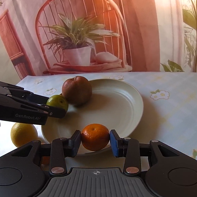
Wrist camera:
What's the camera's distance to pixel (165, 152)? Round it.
7 cm
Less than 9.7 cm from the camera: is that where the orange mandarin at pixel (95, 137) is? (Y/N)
N
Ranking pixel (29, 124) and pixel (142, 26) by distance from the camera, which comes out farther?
pixel (142, 26)
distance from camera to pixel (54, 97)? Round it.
25 cm
